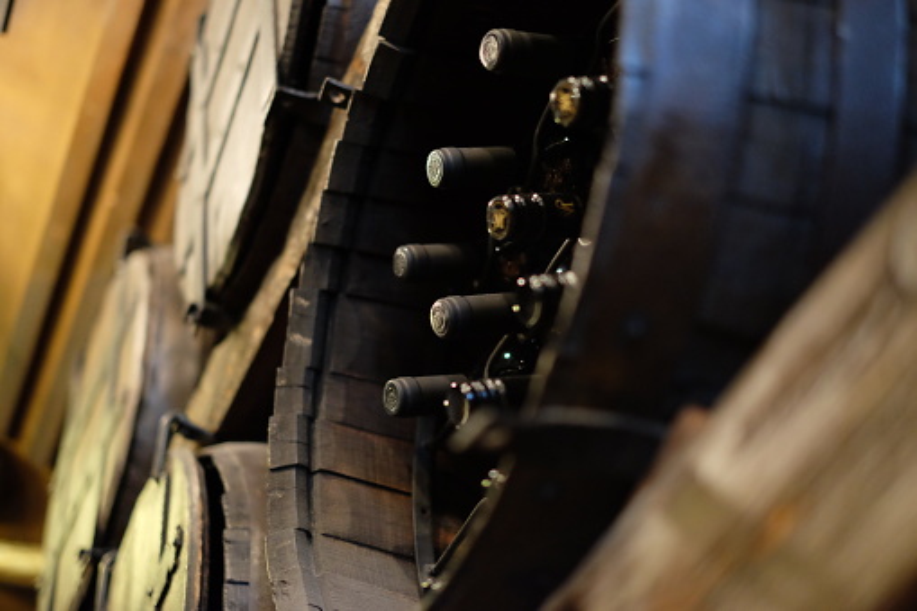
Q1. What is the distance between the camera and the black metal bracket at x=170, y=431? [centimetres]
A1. From the viewpoint of this photo, the black metal bracket at x=170, y=431 is 179.8 centimetres away.

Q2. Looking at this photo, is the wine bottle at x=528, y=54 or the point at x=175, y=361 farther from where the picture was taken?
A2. As for the wine bottle at x=528, y=54 and the point at x=175, y=361, the farther away is the point at x=175, y=361.

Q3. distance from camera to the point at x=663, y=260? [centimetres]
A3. From where the picture was taken, the point at x=663, y=260 is about 104.4 centimetres away.

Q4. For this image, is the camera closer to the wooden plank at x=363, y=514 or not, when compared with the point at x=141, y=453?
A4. Yes.

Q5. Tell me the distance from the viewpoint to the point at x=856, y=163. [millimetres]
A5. The depth of the point at x=856, y=163 is 1058 millimetres.

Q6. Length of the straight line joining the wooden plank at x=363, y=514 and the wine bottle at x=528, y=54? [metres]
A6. Straight-line distance, the wooden plank at x=363, y=514 to the wine bottle at x=528, y=54: 0.397 metres.

